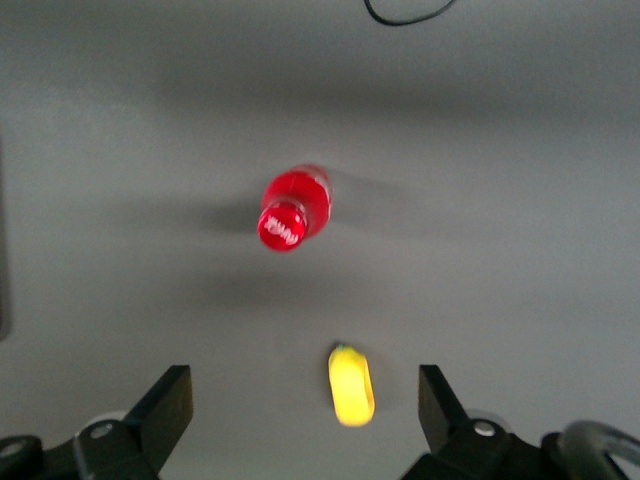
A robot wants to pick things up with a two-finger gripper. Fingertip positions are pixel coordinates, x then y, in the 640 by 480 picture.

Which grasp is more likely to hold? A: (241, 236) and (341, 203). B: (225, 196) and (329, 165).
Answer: A

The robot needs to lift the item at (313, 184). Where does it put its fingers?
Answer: [[269, 152], [319, 268]]

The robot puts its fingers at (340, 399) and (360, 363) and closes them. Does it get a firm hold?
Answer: No

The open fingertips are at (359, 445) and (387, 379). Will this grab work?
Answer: No

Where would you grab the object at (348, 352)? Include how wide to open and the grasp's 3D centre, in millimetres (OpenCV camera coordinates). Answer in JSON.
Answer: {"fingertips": [[323, 384], [379, 375]], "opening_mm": 61, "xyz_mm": [29, 149, 411]}

